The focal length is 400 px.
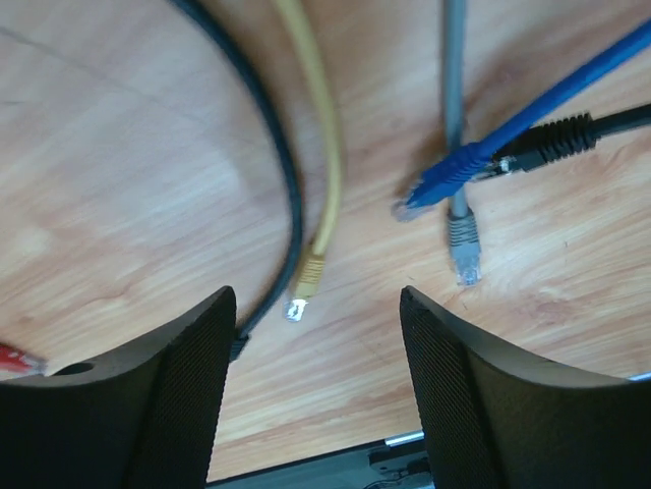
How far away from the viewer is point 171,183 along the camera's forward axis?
0.527ft

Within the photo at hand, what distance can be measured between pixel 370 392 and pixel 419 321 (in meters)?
0.176

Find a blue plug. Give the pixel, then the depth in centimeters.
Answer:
(448, 178), 14.1 centimeters

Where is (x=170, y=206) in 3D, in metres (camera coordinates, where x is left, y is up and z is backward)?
(0.064, 0.016, -0.168)

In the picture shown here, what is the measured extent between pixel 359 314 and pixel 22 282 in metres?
0.175

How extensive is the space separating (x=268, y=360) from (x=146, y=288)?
0.089 metres

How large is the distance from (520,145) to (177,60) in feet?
0.383

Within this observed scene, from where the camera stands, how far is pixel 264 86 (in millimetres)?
135

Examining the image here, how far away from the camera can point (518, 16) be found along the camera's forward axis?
12.3cm

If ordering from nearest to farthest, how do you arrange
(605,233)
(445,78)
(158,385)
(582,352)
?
(158,385), (445,78), (605,233), (582,352)

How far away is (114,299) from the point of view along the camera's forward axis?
20.7cm

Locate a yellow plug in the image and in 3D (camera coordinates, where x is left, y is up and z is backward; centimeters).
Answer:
(308, 273), at (0.6, -1.5, -19.1)

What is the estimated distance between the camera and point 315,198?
0.548ft

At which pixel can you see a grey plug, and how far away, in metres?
[465,239], 0.176 metres

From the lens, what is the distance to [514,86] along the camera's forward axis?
13.7 centimetres

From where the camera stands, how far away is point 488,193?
16.7cm

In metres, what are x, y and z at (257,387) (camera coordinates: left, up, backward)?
(0.044, -0.100, -0.272)

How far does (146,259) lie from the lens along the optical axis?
0.188 m

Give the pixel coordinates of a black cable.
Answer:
[292,183]

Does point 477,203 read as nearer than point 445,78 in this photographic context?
No

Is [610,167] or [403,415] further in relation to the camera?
[403,415]
